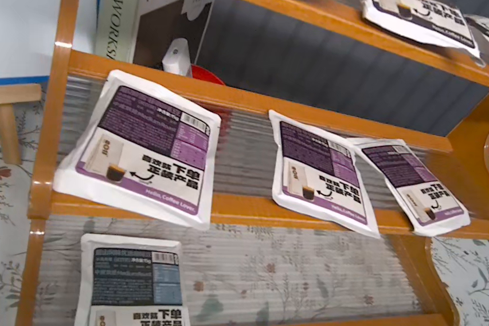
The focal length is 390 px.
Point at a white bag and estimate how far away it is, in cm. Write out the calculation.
Location: (140, 160)
Endpoints: (85, 130), (214, 166)
Apparent size = sqrt((214 - 85)^2 + (166 - 130)^2) = 134 px
Real size: about 9.1 cm
Distance from the camera = focal length * real size / apparent size = 390 * 9.1 / 134 = 26.5 cm
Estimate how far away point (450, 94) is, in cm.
79.8
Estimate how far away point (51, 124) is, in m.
0.24
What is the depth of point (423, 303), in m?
0.52
